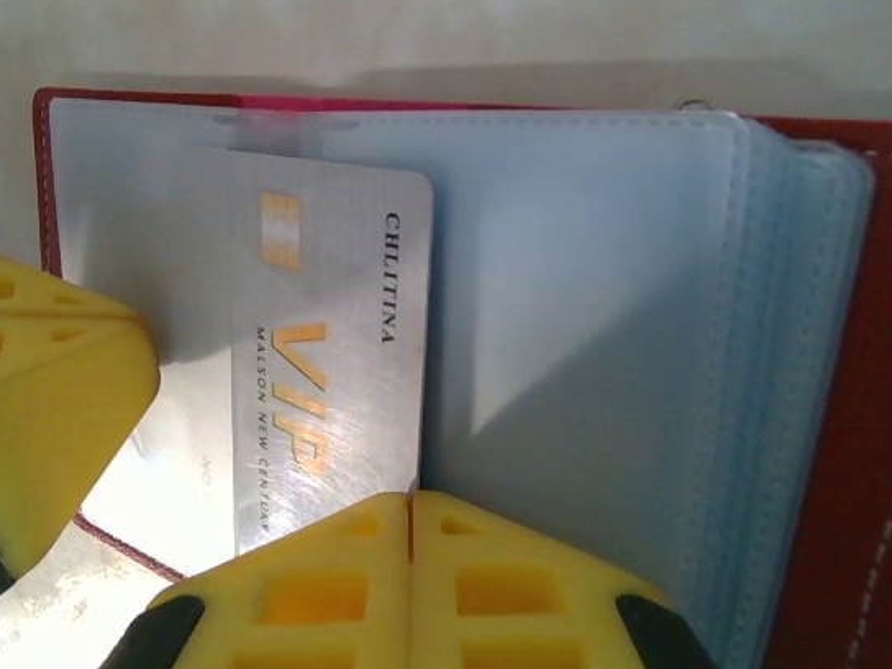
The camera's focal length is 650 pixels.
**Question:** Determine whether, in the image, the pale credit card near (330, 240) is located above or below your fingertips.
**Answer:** above

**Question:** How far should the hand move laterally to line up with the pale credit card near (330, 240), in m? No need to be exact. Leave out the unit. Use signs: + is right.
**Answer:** -0.01

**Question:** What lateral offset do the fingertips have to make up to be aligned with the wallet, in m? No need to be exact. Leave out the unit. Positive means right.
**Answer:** +0.03

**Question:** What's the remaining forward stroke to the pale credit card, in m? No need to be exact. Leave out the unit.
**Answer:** 0.02

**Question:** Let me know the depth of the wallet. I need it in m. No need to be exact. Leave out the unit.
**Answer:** 0.07

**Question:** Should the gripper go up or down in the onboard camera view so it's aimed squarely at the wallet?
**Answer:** up

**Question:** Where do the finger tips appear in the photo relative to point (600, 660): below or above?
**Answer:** above

